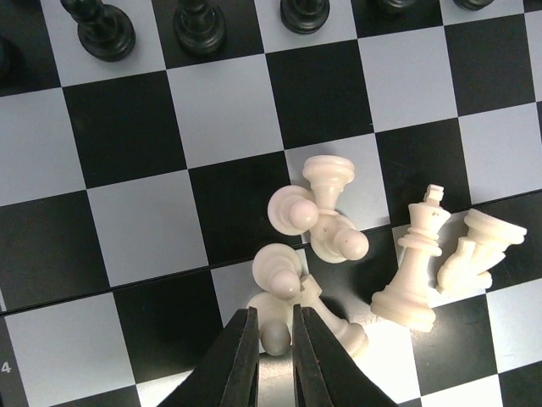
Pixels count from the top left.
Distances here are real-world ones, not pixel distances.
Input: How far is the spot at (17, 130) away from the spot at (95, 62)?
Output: 31 mm
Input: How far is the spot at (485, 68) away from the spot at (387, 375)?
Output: 114 mm
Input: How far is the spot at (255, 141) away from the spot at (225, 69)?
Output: 24 mm
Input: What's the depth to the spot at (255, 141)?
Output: 108 mm
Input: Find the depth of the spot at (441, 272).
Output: 114 mm
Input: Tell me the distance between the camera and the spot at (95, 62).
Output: 101 mm
